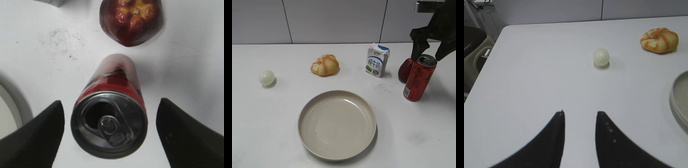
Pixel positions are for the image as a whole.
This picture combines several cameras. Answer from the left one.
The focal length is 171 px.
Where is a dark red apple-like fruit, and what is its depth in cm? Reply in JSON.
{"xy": [131, 19], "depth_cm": 16.0}
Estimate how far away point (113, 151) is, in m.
0.124
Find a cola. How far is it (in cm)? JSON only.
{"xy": [110, 120], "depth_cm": 11.8}
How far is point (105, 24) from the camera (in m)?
0.183
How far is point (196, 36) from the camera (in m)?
0.231
